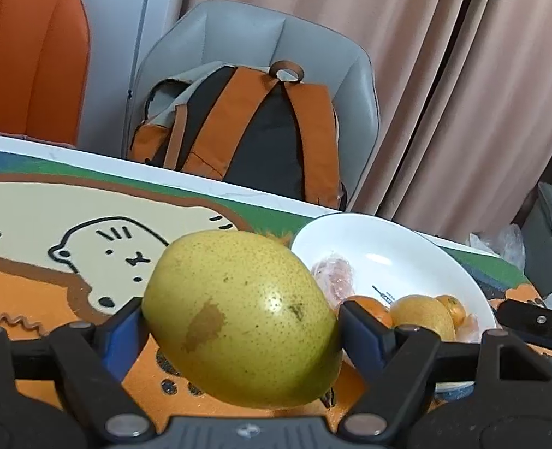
Operator: Not the pixel distance, the real one: how far is point (358, 160) from point (503, 414)?
Robot: Roughly 69.9 cm in a straight line.
Operator: Kindly provide the distance between point (456, 170) and point (65, 159).
Robot: I'd say 162.7 cm.
Operator: Find out if point (456, 170) is farther than 67 cm from the camera
Yes or no?
Robot: Yes.
Operator: Let me know the depth of point (495, 107).
Robot: I'd estimate 147.9 cm.
Operator: I'm wondering how far point (495, 107) is from point (110, 297).
Robot: Looks like 168.3 cm.
